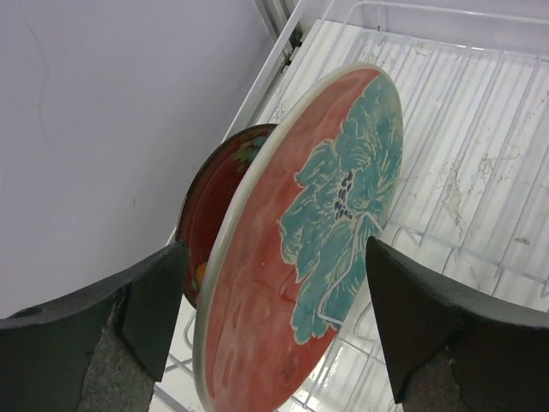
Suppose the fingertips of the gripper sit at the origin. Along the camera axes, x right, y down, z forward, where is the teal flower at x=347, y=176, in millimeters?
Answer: (48, -39, 80)
